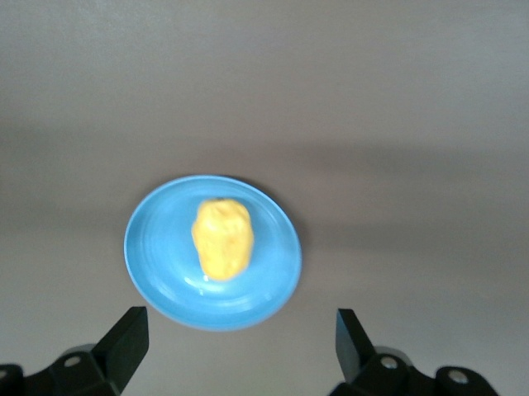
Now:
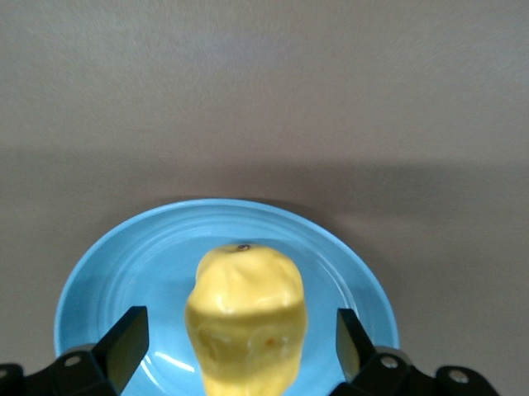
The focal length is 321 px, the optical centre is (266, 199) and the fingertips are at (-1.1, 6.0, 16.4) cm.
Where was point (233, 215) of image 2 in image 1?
[216, 184]
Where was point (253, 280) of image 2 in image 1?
[224, 214]
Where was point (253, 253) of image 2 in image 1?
[225, 202]
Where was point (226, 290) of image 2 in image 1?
[211, 218]
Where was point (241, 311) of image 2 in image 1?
[218, 227]
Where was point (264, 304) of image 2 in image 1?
[229, 224]
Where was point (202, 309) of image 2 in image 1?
[200, 227]
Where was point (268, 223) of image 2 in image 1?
[234, 188]
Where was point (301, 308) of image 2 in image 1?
[247, 227]
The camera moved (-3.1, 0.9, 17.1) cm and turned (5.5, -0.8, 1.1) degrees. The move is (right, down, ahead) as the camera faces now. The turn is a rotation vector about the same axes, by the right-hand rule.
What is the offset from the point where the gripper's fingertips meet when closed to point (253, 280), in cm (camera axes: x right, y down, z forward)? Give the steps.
In image 1: (224, 214)
Lens distortion: small
Corrected for the turn = (224, 214) rotated by (-5.5, 0.8, -1.1) degrees = (229, 246)
Shift in y = 246 − 280 = -34 px
Pixels from centre = 246 − 199 = 47 px
Depth = (focal length × move down − pixels from centre × move ahead) ÷ shift = (321 × 0.9 − 47 × 17.1) ÷ (-34) = (288.9 − 803.7) ÷ (-34) = -514.8 ÷ (-34) = 15.1 cm
Right of the camera = (x − centre x) × depth ÷ focal length = (253 − 266) × 15.1 ÷ 321 = -0.6 cm
Down from the camera = (y − centre y) × depth ÷ focal length = (280 − 199) × 15.1 ÷ 321 = 3.8 cm
From the fingertips = (right, down, depth) − fingertips = (-0.6, 3.8, 15.1) − (-1.1, 6.0, 16.4) = (0.5, -2.2, -1.3) cm
Between the fingers? no
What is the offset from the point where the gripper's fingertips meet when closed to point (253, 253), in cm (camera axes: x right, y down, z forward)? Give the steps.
In image 1: (225, 202)
Lens distortion: small
Corrected for the turn = (225, 202) rotated by (-5.5, 0.8, -1.1) degrees = (230, 234)
Shift in x = 230 − 253 = -23 px
Pixels from centre = 230 − 266 = -36 px
Depth = (focal length × move right − pixels from centre × move ahead) ÷ shift = (321 × (-3.1) − (-36) × 17.1) ÷ (-23) = (-995.1 − (-615.6)) ÷ (-23) = -379.5 ÷ (-23) = 16.5 cm
Right of the camera = (x − centre x) × depth ÷ focal length = (253 − 266) × 16.5 ÷ 321 = -0.7 cm
Down from the camera = (y − centre y) × depth ÷ focal length = (253 − 199) × 16.5 ÷ 321 = 2.8 cm
From the fingertips = (right, down, depth) − fingertips = (-0.7, 2.8, 16.5) − (-1.1, 6.0, 16.4) = (0.4, -3.2, 0.1) cm
Between the fingers? no
